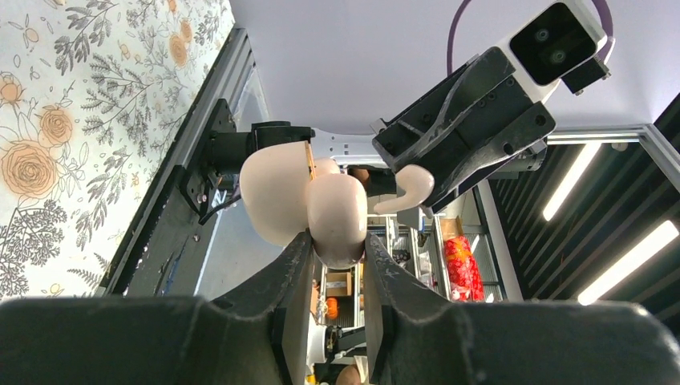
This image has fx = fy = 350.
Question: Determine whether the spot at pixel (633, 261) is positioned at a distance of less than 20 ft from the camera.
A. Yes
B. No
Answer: A

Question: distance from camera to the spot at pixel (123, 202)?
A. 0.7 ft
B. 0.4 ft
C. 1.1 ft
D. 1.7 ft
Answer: C

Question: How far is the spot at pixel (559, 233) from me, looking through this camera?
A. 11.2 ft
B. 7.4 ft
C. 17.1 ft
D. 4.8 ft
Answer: A

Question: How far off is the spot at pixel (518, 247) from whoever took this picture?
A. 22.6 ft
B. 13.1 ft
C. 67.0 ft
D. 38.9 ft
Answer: B

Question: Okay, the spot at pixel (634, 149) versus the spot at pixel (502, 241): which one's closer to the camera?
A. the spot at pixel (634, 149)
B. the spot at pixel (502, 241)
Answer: A

